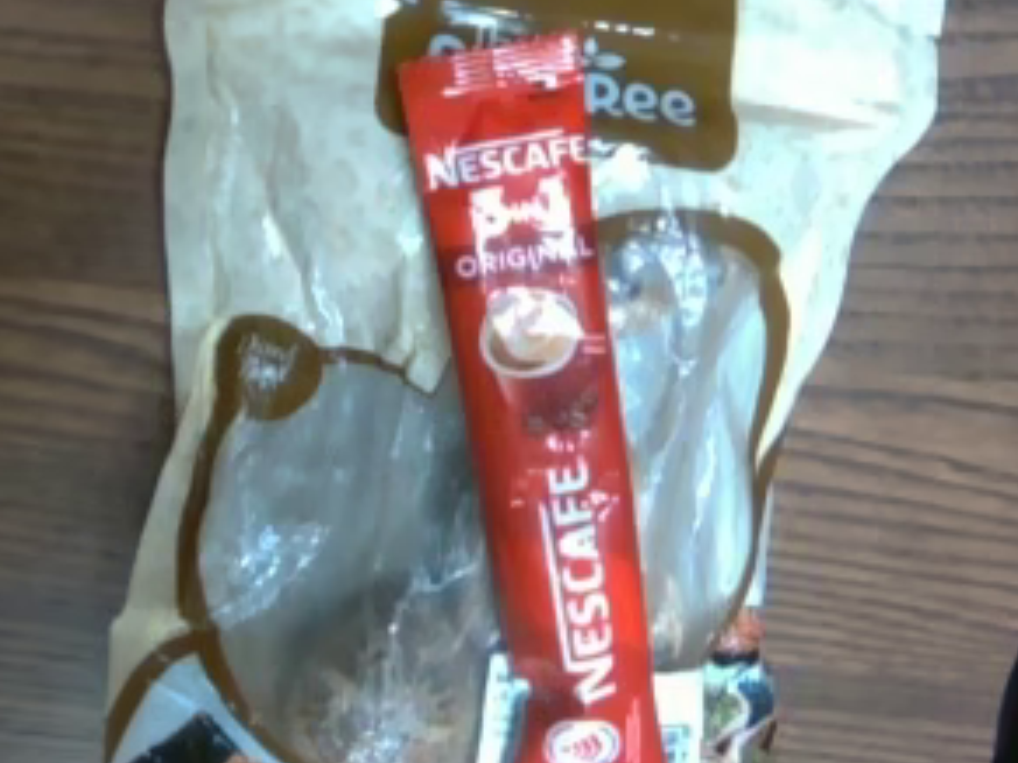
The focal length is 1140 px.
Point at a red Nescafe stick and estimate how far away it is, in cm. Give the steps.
Pixel: (495, 99)
Edges: (477, 447), (620, 429)
Size in the image = √((620 − 477)² + (447 − 429)²) = 144 px
Real size ≈ 2.7 cm
Depth = focal length × real size / size in the image = 1140 × 2.7 / 144 = 21.4 cm
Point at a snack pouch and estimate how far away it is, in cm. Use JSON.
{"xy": [316, 740], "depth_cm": 23.0}
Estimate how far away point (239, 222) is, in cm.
22.5
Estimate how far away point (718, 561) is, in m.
0.236
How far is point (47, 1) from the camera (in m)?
0.232
